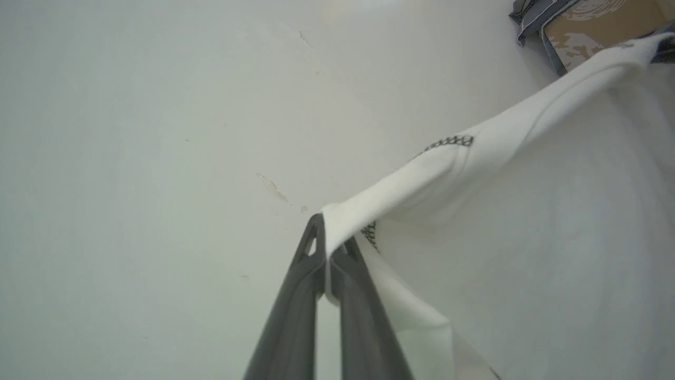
[request] Camera-to-pale wall at (158, 158) range?
a. 40 cm
b. 192 cm
c. 88 cm
d. 419 cm
[reply] a.
[request] Judging from the image, how far is the pale wall at (158, 158) from the spot at (285, 156)?
a. 2 cm
b. 20 cm
c. 10 cm
d. 5 cm
[reply] b.
[request] At what distance from the camera does the spot at (263, 264) appear?
a. 24 cm
b. 13 cm
c. 42 cm
[reply] c.
[request] What's the range from the camera to the spot at (282, 184)?
a. 82 cm
b. 272 cm
c. 45 cm
d. 149 cm
[reply] c.
